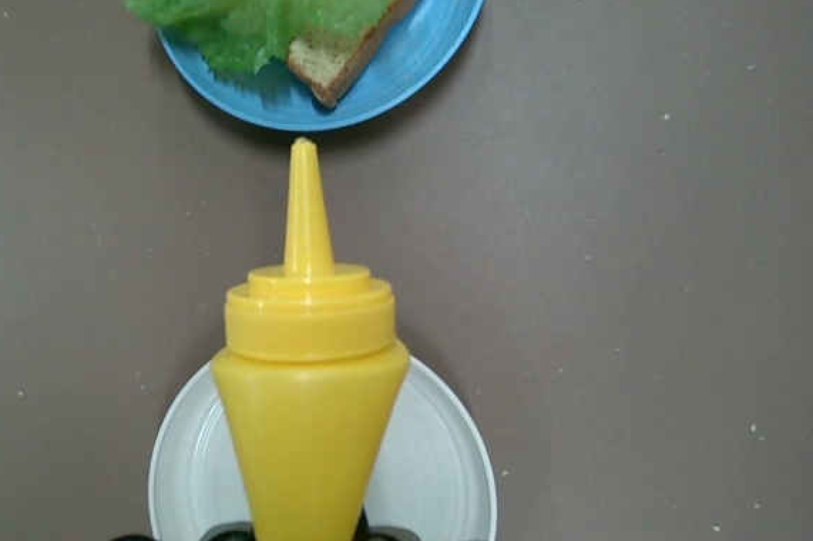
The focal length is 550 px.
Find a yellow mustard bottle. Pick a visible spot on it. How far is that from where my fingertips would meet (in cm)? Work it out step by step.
Where the fingertips would meet: at (324, 506), depth: about 16.4 cm
Yellow mustard bottle: at (311, 366), depth: about 10.7 cm
Forward = object depth - fingertip depth = 10.7 - 16.4 = -5.7 cm
Right of the fingertips: about 0.1 cm
Down from the fingertips: about -4.8 cm
Total distance = sqrt(forward^2 + right^2 + down^2) = sqrt((-5.7)^2 + 0.1^2 + (-4.8)^2) = 7.5 cm
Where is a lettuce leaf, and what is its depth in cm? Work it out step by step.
Pixel: (241, 12)
Edge pixels: (138, 17), (380, 17)
Size in the image = 380 - 138 = 242 px
Real size: about 13.4 cm
Depth = focal length * real size / size in the image = 550 * 13.4 / 242 = 30.5 cm
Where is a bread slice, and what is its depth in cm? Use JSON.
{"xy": [323, 61], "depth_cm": 30.8}
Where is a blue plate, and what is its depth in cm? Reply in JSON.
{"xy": [269, 97], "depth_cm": 32.4}
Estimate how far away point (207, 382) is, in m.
0.320
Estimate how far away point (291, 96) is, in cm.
32.5
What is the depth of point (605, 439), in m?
0.306
